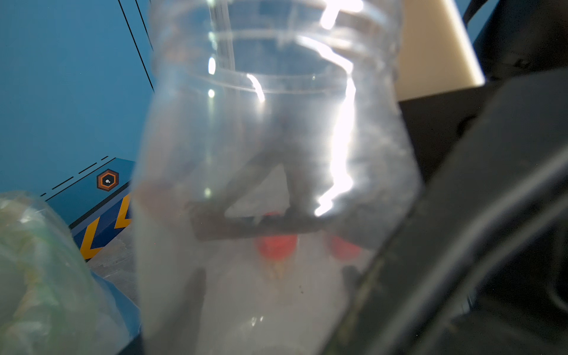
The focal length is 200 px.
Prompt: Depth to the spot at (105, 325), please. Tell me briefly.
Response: Estimated at 15.3 cm.

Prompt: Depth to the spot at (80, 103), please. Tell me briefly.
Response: Estimated at 36.9 cm.

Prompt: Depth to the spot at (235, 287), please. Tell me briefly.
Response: Estimated at 6.6 cm.

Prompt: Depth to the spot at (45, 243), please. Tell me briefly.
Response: Estimated at 12.9 cm.

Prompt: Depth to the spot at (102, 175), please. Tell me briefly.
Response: Estimated at 42.8 cm.

